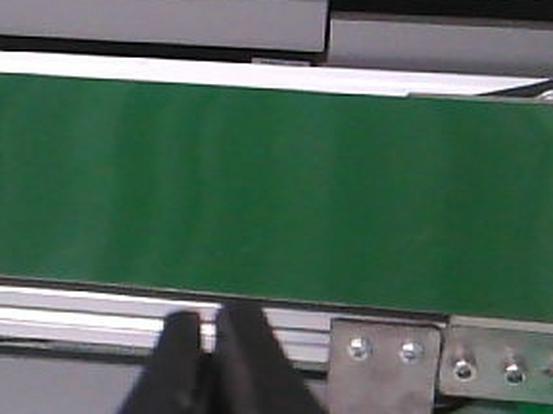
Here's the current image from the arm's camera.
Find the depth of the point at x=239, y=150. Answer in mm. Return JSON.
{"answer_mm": 376}
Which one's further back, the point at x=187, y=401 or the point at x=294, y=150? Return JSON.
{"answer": "point at x=294, y=150"}
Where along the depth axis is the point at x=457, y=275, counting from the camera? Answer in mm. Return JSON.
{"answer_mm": 314}
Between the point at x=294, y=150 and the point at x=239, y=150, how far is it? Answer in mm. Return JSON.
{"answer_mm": 22}
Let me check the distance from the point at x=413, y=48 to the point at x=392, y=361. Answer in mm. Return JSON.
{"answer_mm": 346}
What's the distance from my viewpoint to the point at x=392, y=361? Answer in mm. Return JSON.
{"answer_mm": 301}
